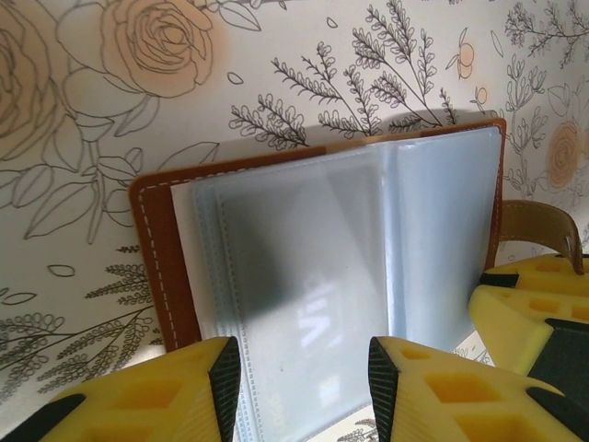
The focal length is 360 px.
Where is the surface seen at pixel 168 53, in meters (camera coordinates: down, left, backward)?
(-0.042, 0.032, -0.089)

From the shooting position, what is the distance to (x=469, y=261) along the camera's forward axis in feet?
0.52

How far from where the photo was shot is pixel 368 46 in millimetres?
120

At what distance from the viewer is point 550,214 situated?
0.16 m

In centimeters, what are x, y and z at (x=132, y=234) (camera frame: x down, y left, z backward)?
(0.3, 4.2, -9.2)

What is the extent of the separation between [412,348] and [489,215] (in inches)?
4.13

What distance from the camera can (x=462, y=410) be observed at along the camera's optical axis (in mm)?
58

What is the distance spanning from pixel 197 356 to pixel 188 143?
0.176 feet

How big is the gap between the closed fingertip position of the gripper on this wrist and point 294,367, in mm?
28

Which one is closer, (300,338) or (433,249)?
(300,338)

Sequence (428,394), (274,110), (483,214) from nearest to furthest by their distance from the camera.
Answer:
(428,394) < (274,110) < (483,214)

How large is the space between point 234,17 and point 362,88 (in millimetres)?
48

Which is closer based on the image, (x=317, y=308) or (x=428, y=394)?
(x=428, y=394)

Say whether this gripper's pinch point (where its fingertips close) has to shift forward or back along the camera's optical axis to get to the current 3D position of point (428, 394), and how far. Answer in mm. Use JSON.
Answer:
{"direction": "back", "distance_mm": 32}

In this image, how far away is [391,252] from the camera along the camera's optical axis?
0.432ft

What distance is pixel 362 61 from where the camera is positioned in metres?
0.12

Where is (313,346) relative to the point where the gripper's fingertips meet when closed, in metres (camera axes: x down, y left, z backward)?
(0.007, -0.003, -0.026)

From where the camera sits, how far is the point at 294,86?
0.355ft

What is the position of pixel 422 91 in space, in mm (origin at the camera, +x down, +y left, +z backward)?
(-50, -48, -137)

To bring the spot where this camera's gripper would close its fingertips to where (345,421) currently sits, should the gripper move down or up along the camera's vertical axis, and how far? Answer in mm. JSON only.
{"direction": "down", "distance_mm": 49}

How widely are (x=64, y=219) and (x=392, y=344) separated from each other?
0.08 metres

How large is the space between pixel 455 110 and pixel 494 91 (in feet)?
0.09

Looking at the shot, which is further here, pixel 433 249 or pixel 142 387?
pixel 433 249

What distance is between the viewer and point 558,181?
20.8 cm

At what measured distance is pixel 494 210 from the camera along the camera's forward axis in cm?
16.8

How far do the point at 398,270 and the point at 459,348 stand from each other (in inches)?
3.28

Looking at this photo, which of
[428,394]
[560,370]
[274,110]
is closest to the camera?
[428,394]
